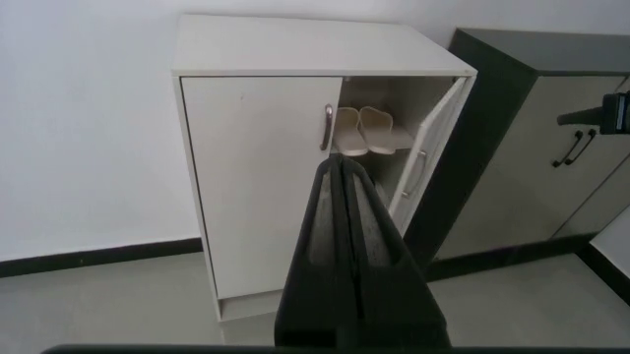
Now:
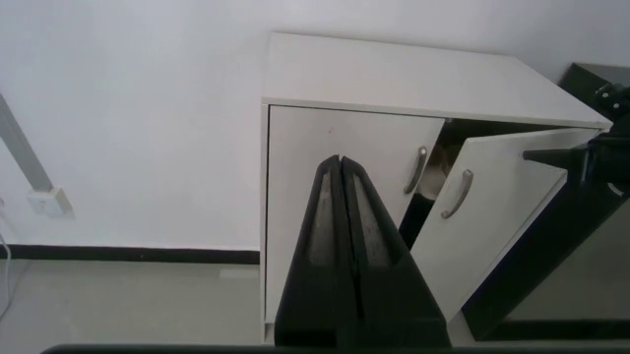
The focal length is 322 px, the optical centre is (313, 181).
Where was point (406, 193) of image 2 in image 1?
[322, 150]
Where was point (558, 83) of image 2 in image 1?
[447, 46]
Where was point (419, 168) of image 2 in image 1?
[329, 126]
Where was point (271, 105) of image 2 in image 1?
[182, 77]
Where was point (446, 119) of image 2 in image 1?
[344, 77]
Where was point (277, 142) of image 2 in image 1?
[195, 112]
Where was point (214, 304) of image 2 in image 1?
[166, 295]
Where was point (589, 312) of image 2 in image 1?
[500, 243]
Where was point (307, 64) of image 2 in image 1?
[217, 40]
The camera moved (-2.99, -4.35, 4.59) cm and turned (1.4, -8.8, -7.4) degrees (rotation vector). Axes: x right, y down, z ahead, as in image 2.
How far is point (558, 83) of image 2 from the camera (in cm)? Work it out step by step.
In image 1: (447, 46)
Lens distortion: small
Without the rotation = (447, 46) rotated by (-1.4, 8.8, 7.4) degrees = (525, 67)
Parallax in x = 525 − 558 = -33 px
Pixels from centre = 525 − 313 = 212 px
Depth = (focal length × move right − pixels from centre × move ahead) ÷ parallax = (322 × (-2.99) − 212 × 4.59) ÷ (-33) = (-962.78 − 973.08) ÷ (-33) = -1935.86 ÷ (-33) = 58.7 cm
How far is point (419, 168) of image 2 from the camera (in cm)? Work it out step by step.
In image 1: (329, 126)
Lens distortion: small
Without the rotation = (329, 126) rotated by (-1.4, 8.8, 7.4) degrees = (386, 139)
Parallax in x = 386 − 419 = -33 px
Pixels from centre = 386 − 313 = 73 px
Depth = (focal length × move right − pixels from centre × move ahead) ÷ parallax = (322 × (-2.99) − 73 × 4.59) ÷ (-33) = (-962.78 − 335.07) ÷ (-33) = -1297.85 ÷ (-33) = 39.3 cm
